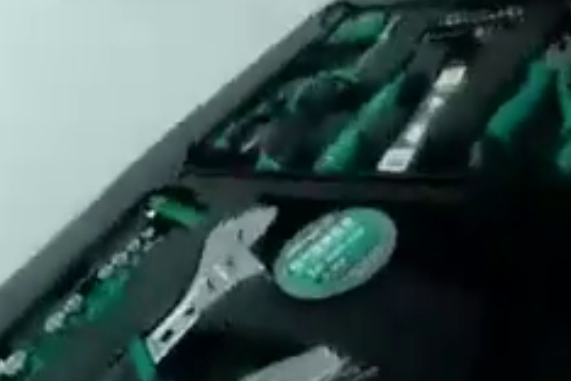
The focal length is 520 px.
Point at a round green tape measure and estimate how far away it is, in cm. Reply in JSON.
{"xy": [340, 250], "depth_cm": 21.3}
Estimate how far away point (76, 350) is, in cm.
24.3
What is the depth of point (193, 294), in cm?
23.7
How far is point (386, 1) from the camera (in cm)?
50.5
